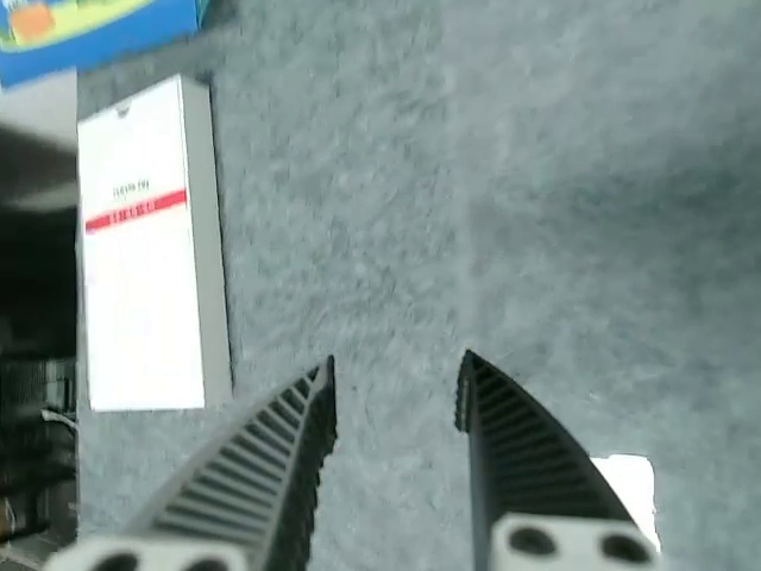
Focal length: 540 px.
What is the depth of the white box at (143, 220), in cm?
30.4
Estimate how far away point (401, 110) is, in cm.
24.9
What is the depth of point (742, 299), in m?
0.182
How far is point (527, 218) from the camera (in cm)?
21.9
